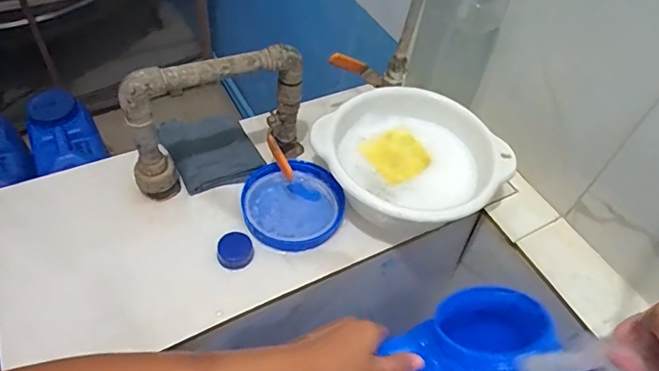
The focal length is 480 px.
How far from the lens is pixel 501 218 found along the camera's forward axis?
1.978 feet

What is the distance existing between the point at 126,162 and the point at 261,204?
0.177 metres

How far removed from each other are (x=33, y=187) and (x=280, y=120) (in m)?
0.308

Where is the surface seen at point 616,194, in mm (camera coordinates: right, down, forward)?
(320, 9, 533)

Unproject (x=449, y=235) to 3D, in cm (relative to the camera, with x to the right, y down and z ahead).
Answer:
(16.2, 6.7, 64.4)

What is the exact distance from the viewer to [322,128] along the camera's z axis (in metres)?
0.566

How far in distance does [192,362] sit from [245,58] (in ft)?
0.976

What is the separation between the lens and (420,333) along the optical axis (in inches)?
20.65

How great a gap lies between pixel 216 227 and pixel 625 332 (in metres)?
0.409

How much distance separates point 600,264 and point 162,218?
1.734 feet

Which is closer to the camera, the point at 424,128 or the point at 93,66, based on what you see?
the point at 424,128

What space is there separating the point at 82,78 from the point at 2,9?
0.534m

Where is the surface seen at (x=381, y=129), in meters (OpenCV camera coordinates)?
(0.067, -0.073, 0.621)

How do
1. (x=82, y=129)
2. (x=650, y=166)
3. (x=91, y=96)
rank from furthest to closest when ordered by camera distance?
(x=91, y=96) > (x=82, y=129) > (x=650, y=166)

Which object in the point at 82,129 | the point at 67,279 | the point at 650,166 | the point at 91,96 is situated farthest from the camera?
the point at 91,96

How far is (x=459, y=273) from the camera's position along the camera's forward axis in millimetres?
670

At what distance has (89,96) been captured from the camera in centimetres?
176.0

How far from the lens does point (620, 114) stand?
1.661ft

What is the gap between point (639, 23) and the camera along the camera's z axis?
0.469 meters

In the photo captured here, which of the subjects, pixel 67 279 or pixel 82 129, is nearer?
pixel 67 279

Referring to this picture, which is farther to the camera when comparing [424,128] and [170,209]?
[424,128]

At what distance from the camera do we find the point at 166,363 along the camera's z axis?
366mm

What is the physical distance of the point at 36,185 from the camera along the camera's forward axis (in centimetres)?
58.0
